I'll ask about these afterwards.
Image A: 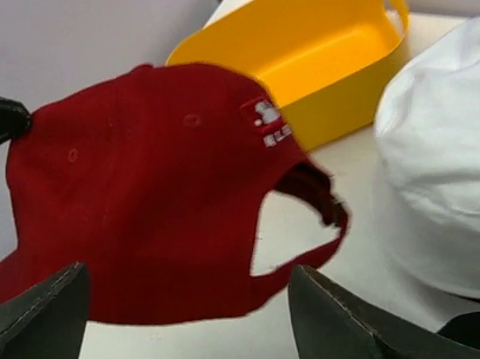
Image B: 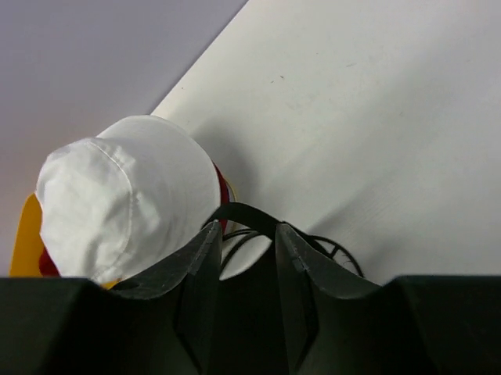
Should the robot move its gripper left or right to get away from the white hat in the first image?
left

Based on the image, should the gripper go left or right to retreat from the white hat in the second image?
right

